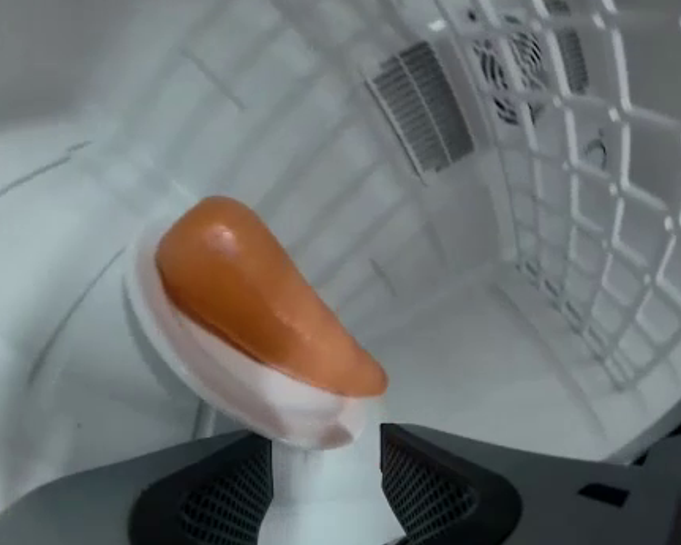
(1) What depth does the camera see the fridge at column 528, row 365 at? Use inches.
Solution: Around 6.1 in
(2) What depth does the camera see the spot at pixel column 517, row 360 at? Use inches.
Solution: Around 6.4 in
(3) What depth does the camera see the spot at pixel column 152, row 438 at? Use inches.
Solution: Around 2.5 in
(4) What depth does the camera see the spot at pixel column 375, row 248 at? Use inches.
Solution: Around 7.4 in
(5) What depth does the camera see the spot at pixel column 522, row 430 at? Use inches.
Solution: Around 5.1 in
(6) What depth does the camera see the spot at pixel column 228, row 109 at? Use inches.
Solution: Around 4.7 in
